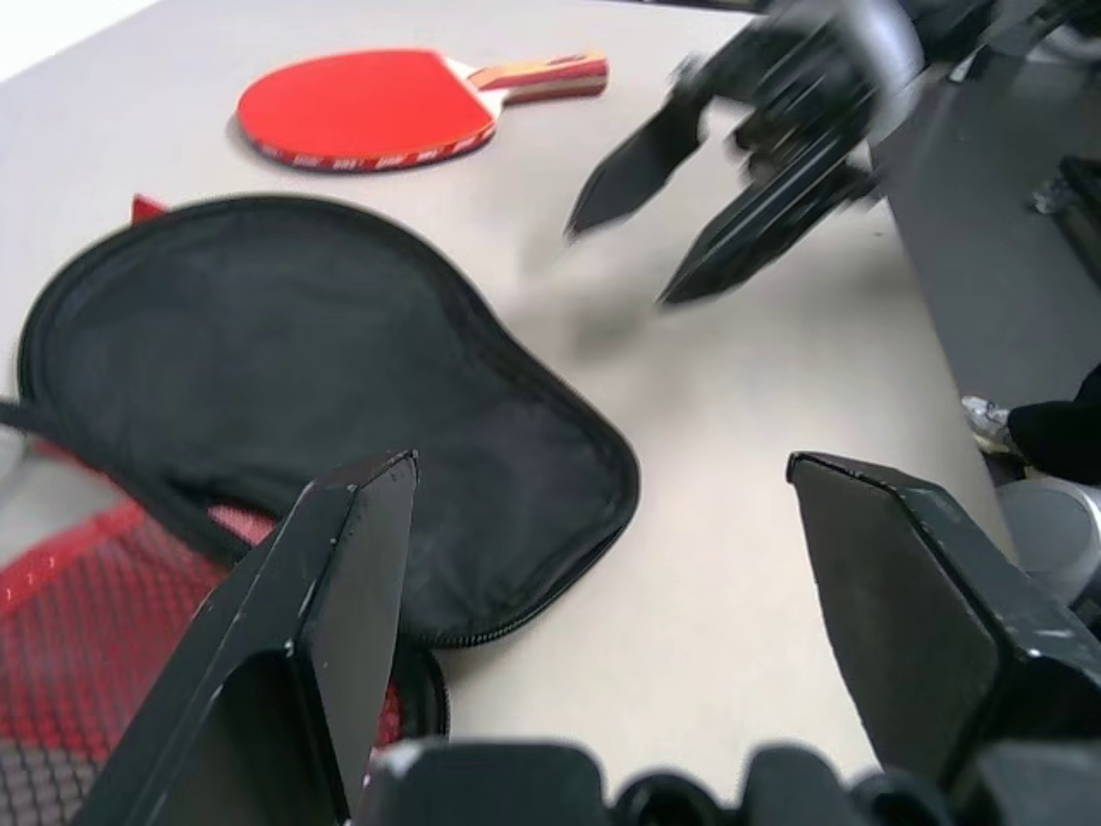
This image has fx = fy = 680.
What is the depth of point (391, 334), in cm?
29.6
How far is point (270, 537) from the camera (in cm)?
7.1
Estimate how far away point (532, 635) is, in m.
0.212
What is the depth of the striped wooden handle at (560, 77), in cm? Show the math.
True size ≈ 9.4 cm
Opposite edges: (480, 89), (608, 71)
Size in pixels = √((608 - 480)² + (89 - 71)²) = 129 px
Distance = focal length · true size / size in pixels = 680 · 9.4 / 129 = 49.6 cm
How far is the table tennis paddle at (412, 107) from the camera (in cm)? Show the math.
True size ≈ 24.6 cm
Opposite edges: (238, 119), (591, 95)
Size in pixels = √((591 - 238)² + (119 - 95)²) = 354 px
Distance = focal length · true size / size in pixels = 680 · 24.6 / 354 = 47.3 cm
